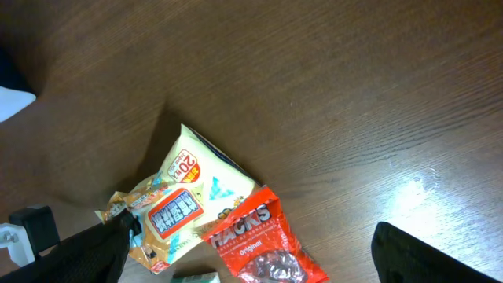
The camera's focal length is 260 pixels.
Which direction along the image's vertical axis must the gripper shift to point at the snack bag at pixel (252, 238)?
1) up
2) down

2

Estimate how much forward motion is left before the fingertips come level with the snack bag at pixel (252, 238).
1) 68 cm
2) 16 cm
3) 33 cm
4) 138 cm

2

